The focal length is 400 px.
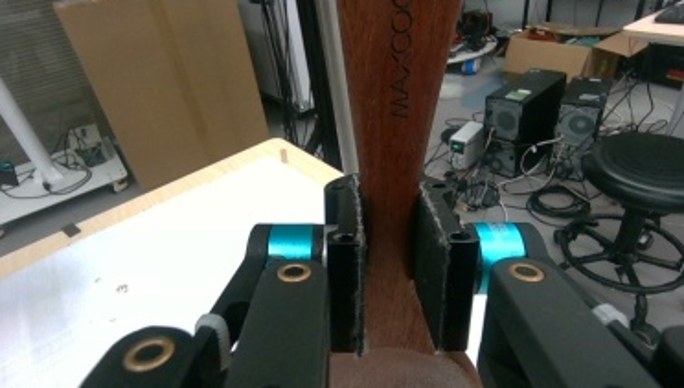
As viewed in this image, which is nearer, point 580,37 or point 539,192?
point 539,192

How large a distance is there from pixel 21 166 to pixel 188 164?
3.421 feet

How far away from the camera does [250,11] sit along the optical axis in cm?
231.8

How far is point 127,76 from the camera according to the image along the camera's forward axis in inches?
71.39

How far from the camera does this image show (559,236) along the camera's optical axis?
1.32m

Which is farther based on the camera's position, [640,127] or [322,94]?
[640,127]

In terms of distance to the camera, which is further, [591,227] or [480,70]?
[480,70]

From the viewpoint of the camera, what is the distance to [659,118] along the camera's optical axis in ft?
6.54

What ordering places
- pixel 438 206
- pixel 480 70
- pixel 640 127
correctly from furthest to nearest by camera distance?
1. pixel 480 70
2. pixel 640 127
3. pixel 438 206

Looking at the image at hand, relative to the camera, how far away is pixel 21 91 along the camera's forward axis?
7.176ft

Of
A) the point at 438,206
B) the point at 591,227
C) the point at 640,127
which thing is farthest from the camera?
the point at 640,127

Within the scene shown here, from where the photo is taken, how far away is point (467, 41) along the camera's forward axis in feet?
9.83

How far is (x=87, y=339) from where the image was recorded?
48.9 centimetres

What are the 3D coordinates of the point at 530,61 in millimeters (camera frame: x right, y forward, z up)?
(1162, 2444, 816)

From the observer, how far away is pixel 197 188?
757 millimetres

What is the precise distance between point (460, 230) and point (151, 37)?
204.8 centimetres

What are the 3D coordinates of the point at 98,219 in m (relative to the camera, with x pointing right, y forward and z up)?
(-0.444, 0.727, -0.047)

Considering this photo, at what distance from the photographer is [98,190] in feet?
6.95

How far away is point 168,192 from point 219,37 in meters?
1.43

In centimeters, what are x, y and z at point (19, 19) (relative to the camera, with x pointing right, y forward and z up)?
(-167.3, 206.7, 90.7)

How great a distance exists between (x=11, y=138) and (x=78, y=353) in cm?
259.9

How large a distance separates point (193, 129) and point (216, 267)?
5.521 ft
